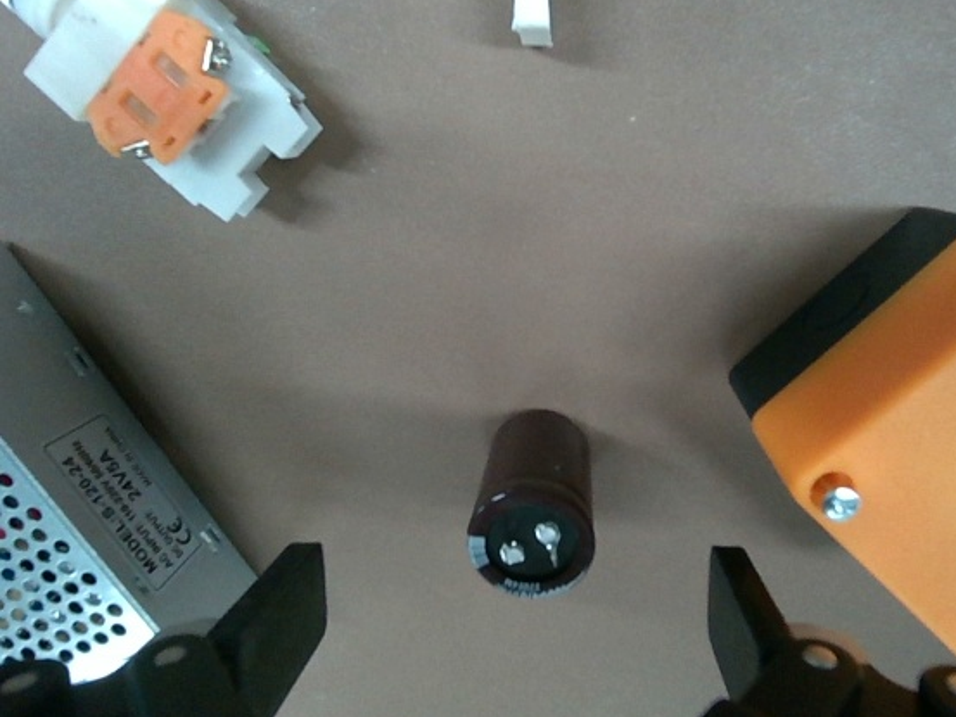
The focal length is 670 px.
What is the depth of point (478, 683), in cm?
22.2
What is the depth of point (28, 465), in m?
0.160
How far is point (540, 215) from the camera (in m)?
0.178
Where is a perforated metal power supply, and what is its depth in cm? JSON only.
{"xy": [85, 500], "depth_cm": 16.9}
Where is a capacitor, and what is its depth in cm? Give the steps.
Pixel: (535, 507)
Endpoints: (476, 502), (592, 502)
Apparent size = 592 - 476 = 116 px
True size ≈ 2.7 cm
Depth = focal length * true size / apparent size = 670 * 2.7 / 116 = 15.6 cm
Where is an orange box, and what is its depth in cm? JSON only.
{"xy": [951, 444], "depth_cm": 12.3}
